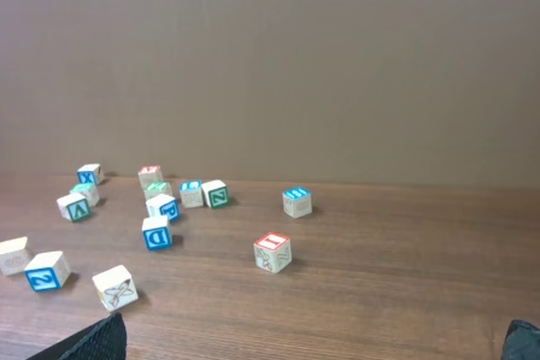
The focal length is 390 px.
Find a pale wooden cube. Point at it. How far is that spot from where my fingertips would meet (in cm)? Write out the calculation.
Where the fingertips would meet: at (313, 338), depth ~ 9.5 cm
Pale wooden cube: at (116, 287), depth ~ 37.6 cm
Ahead = object depth - fingertip depth = 37.6 - 9.5 = 28.1 cm
Right of the fingertips ~ -19.2 cm
Down from the fingertips ~ 5.5 cm
Distance = sqrt(ahead**2 + right**2 + down**2) = sqrt(28.1**2 + (-19.2)**2 + 5.5**2) = 34.5 cm
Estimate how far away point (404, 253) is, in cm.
44.5
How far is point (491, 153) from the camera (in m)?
0.568
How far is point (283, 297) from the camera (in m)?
0.386
